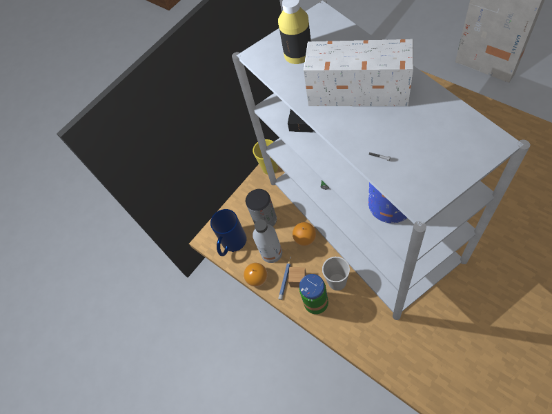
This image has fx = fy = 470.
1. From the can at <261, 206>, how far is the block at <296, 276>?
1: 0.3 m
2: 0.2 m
2
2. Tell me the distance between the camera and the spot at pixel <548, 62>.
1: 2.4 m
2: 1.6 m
1
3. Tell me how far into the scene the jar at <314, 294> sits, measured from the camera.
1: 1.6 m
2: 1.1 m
2
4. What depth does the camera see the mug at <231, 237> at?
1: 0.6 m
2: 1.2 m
2
